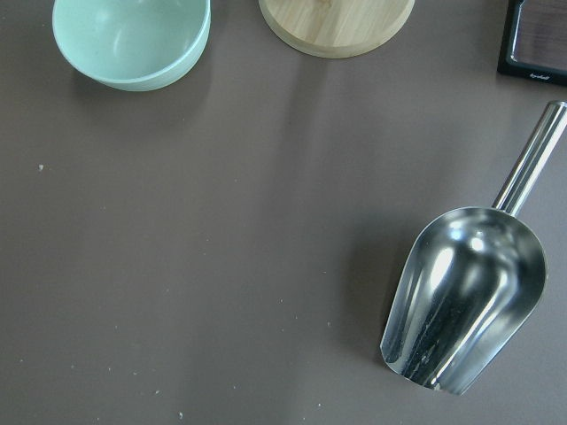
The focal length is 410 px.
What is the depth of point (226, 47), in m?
0.391
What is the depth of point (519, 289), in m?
0.306
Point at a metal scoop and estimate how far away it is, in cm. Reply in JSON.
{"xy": [465, 302], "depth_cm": 31.9}
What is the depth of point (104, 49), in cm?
37.9
